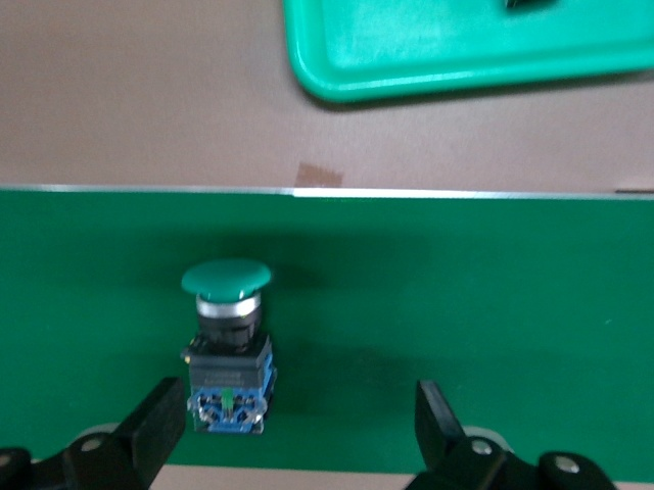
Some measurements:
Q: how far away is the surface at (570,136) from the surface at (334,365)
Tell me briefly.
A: Roughly 20.1 centimeters in a straight line.
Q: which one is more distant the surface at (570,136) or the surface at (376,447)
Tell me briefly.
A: I think the surface at (570,136).
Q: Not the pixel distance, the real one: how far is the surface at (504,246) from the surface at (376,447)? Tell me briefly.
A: About 12.1 centimeters, straight-line.
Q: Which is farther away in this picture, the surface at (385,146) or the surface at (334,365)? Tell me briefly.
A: The surface at (385,146).
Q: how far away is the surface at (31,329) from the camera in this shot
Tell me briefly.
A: 20.1 centimeters.
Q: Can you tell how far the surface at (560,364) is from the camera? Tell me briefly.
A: The camera is 19.5 centimeters from the surface at (560,364).
